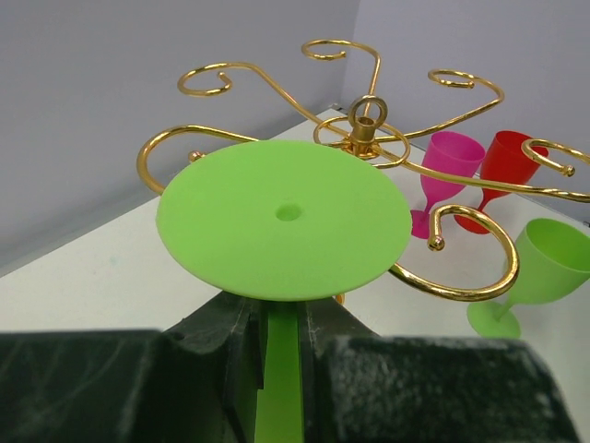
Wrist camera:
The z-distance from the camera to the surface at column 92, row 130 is 52 cm.
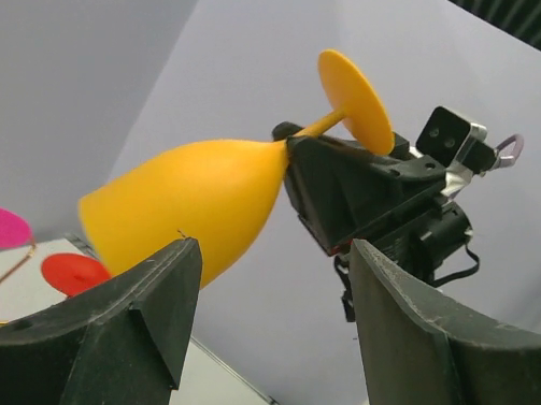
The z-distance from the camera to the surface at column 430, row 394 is 6 cm.
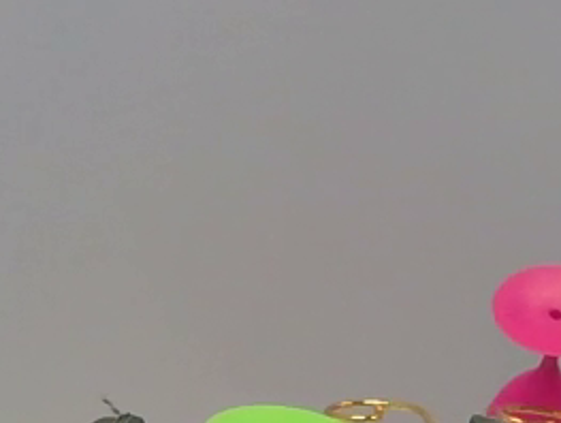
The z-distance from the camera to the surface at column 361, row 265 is 76 cm.
